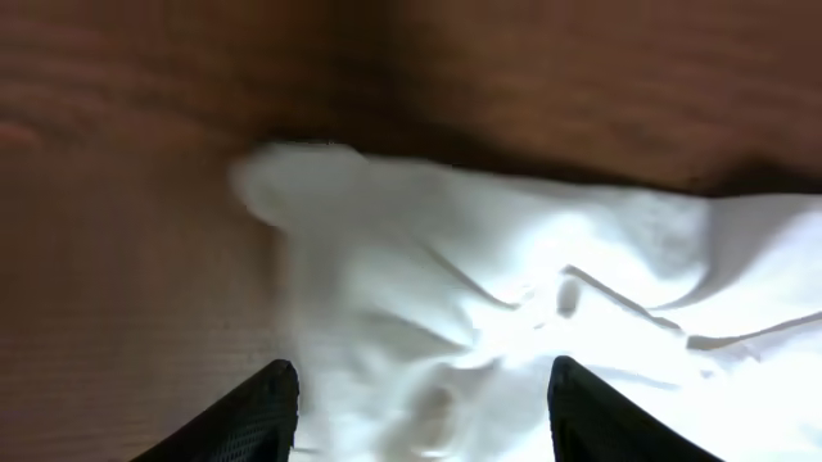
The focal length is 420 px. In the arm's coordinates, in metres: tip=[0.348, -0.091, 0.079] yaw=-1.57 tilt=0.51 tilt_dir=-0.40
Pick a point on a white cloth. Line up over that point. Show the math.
White cloth: at (469, 275)
Going straight down, the gripper lands at: (368, 310)
Offset right in the picture ~ 0.043 m
Offset up in the picture ~ 0.016 m
Picture right, in the arm's axes = (cos(yaw), sin(yaw)) = (cos(-1.57), sin(-1.57)) = (0.001, -1.000)
Picture up, in the arm's axes = (-sin(yaw), cos(yaw)) = (1.000, 0.001)
Move = offset right * picture right + offset up * picture up = 0.043 * (0.001, -1.000) + 0.016 * (1.000, 0.001) = (0.016, -0.043) m
Target = tip + move = (0.348, -0.091) + (0.016, -0.043) = (0.364, -0.134) m
Distance to move = sqrt(0.016**2 + (-0.043)**2) = 0.046 m
Lined up before moving (within 0.02 m)? 0.046 >= 0.02, so no
